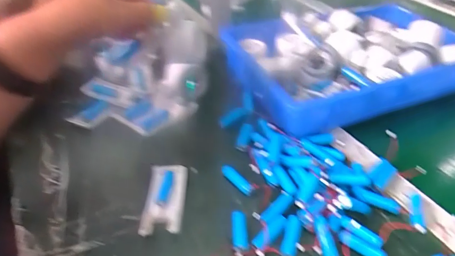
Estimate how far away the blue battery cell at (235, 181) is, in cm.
44.7
